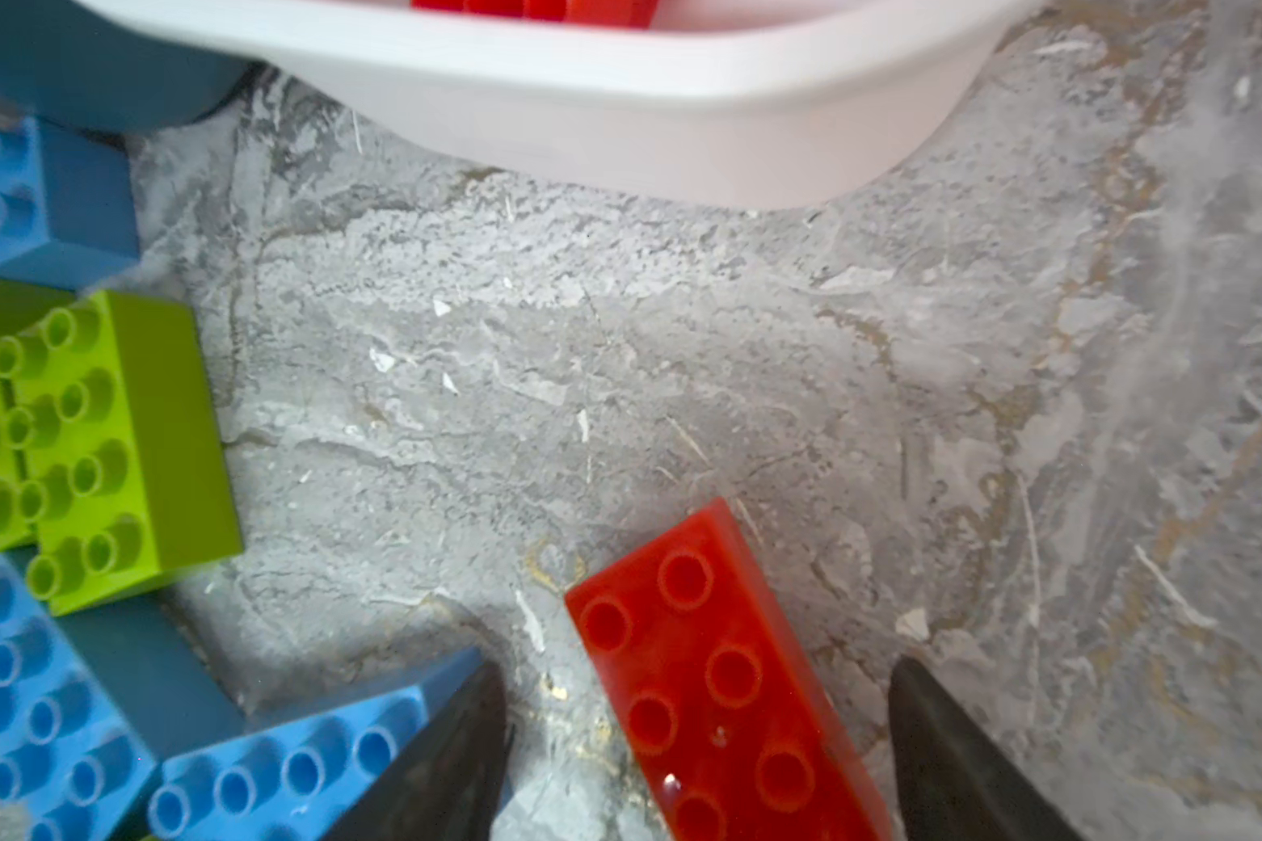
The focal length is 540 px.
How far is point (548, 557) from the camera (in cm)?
12.0
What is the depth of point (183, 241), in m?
0.146
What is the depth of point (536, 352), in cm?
12.4
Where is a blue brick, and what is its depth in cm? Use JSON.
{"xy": [56, 216], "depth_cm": 13.3}
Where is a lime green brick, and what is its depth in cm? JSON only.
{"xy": [111, 422], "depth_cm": 12.2}
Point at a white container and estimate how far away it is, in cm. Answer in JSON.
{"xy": [810, 55], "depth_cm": 4.9}
